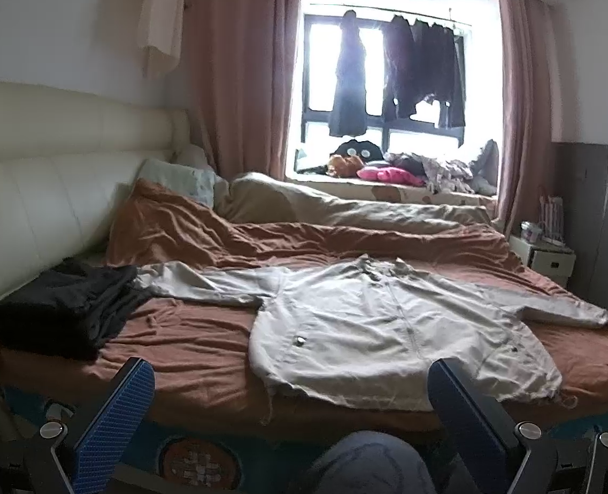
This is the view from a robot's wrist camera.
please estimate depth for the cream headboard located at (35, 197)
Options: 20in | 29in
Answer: 29in
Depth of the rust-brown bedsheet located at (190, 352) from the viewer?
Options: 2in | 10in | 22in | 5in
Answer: 22in
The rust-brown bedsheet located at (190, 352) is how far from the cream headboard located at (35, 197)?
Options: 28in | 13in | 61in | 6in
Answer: 28in
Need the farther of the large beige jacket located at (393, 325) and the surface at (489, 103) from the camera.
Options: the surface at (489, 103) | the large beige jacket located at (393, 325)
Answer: the surface at (489, 103)
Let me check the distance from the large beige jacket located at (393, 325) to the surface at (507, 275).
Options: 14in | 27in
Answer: 27in
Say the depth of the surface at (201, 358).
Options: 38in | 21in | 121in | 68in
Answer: 21in
